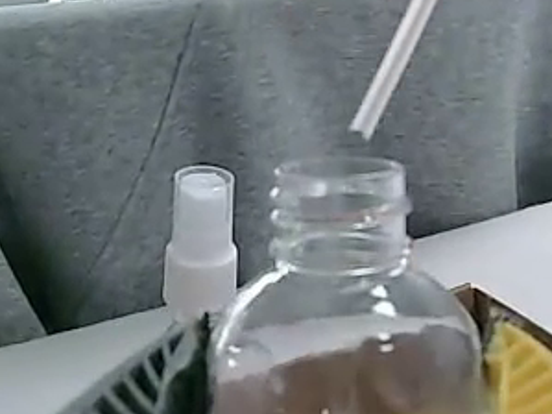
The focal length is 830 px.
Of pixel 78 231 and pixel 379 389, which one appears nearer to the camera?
pixel 379 389

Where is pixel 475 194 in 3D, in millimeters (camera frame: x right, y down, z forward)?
(140, -8, 580)

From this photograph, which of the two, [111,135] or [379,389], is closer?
[379,389]

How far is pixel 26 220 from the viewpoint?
55.4 cm

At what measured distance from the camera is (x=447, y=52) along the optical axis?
0.539 meters

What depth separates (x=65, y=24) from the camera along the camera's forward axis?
1.652 ft

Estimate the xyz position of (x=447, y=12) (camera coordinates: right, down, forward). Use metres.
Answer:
(0.110, -0.125, 0.526)

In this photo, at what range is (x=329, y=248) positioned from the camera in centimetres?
11.7

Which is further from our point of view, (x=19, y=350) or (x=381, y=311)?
(x=19, y=350)

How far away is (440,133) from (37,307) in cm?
29.9

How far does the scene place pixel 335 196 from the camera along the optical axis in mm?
116

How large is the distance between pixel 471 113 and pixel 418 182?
0.059m

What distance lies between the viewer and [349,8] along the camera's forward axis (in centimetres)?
51.7

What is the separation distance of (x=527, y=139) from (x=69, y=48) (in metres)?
0.317

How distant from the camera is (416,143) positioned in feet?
1.852

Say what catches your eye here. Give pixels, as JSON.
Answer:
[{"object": "capped bottle", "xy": [204, 250]}]

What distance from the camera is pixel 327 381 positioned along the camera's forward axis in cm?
11.0

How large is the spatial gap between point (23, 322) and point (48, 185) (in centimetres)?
9.5
